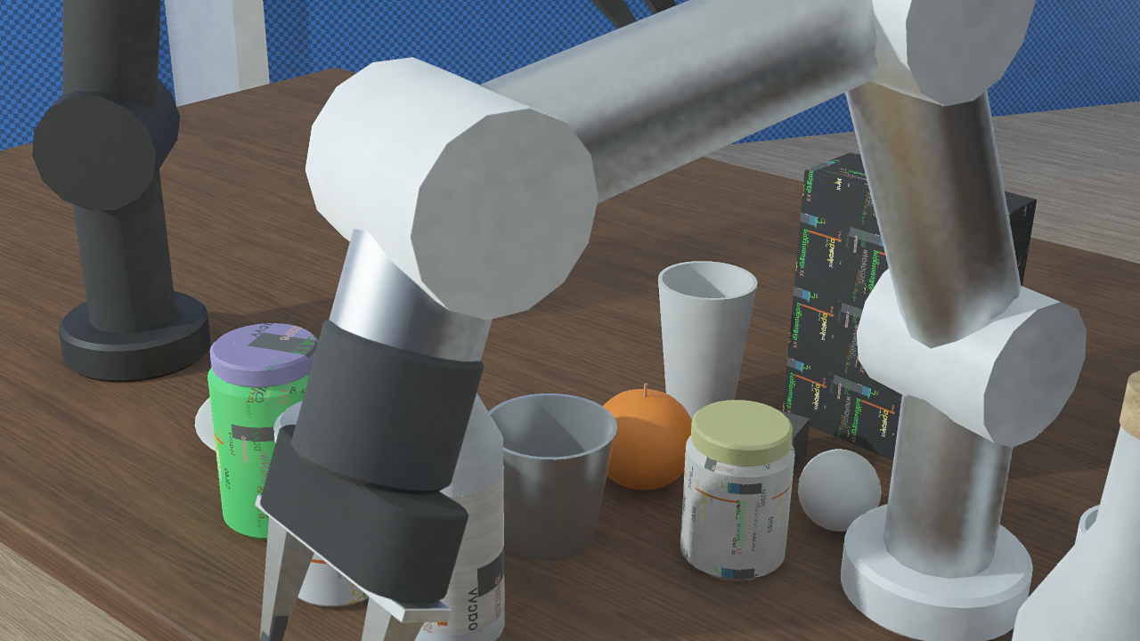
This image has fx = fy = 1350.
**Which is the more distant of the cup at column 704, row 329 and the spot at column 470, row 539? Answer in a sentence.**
The cup at column 704, row 329 is deeper.

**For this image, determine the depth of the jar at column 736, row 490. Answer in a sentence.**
It's roughly 855 mm from the lens.

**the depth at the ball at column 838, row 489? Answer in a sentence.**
The ball at column 838, row 489 sits about 914 mm away.

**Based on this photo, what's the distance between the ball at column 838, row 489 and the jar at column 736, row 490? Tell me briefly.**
Close to 97 mm.

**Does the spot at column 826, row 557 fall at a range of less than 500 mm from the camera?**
No.

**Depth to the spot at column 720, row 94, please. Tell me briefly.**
Depth: 595 mm.

